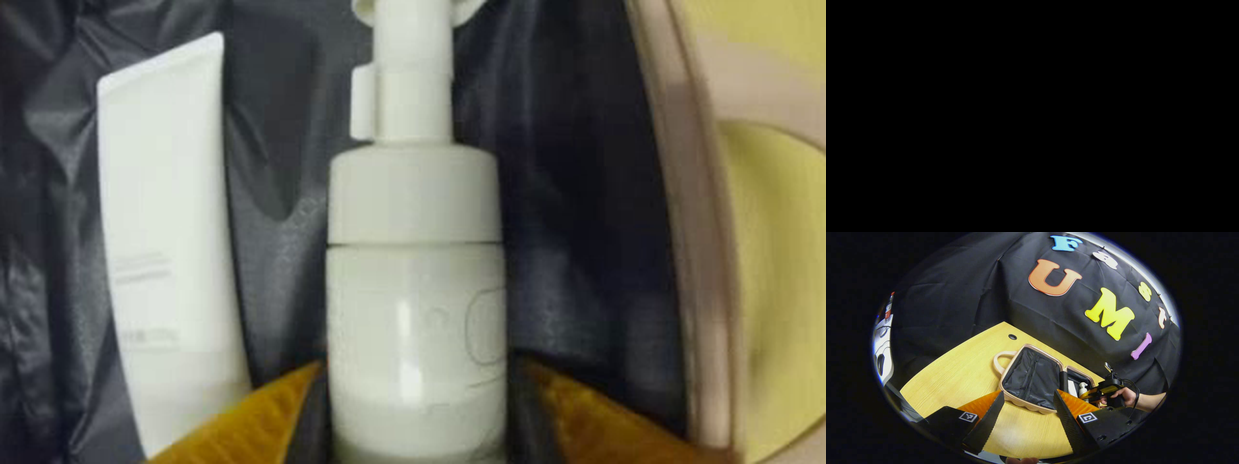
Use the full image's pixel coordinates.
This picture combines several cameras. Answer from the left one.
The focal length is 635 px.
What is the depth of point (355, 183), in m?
0.125
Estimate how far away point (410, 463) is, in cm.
10.9
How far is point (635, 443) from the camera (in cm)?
9.4
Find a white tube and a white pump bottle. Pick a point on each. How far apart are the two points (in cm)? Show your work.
White tube: at (167, 224), depth: about 18.2 cm
White pump bottle: at (414, 302), depth: about 11.4 cm
Offset across the image: about 7.4 cm
Depth offset = 18.2 - 11.4 = 6.8 cm
Straight-line distance = sqrt(offset across the image^2 + depth offset^2) = sqrt(7.4^2 + 6.8^2) = 10.0 cm
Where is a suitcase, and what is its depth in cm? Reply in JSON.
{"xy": [655, 33], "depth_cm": 12.0}
